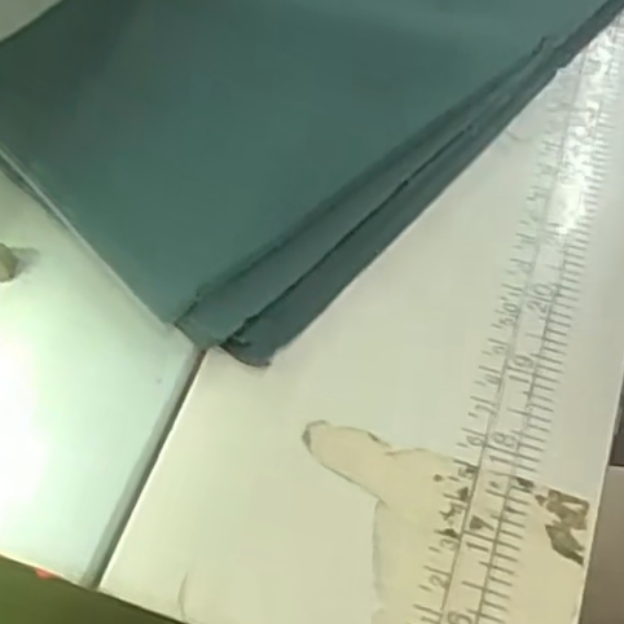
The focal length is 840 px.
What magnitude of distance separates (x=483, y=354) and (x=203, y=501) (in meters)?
0.09

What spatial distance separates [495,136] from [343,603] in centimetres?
16.7

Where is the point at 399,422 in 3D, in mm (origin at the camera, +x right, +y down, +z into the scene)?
(25, 32, 242)

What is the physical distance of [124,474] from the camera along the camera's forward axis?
0.24 meters

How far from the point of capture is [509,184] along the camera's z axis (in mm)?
282

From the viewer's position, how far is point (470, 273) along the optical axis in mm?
265

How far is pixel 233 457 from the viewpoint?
0.787ft

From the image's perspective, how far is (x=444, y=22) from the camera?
0.993 ft

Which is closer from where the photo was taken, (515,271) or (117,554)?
(117,554)

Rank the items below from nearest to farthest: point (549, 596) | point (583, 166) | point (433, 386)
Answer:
1. point (549, 596)
2. point (433, 386)
3. point (583, 166)

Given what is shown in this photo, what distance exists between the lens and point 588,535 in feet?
0.74

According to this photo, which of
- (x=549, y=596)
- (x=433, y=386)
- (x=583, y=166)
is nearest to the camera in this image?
(x=549, y=596)

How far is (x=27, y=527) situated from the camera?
0.759ft

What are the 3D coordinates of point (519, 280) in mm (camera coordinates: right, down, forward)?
(67, -10, 265)

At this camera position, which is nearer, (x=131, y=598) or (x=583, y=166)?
(x=131, y=598)

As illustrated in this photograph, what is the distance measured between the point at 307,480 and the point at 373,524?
22 millimetres

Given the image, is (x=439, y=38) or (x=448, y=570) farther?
(x=439, y=38)

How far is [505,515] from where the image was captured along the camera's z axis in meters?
0.23

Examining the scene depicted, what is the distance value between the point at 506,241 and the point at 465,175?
0.03 meters

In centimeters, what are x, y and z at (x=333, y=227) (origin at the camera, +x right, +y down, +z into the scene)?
(0.7, -2.7, 26.6)

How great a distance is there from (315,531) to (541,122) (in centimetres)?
16.5

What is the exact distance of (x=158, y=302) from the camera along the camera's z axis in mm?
252

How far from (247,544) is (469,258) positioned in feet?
0.37
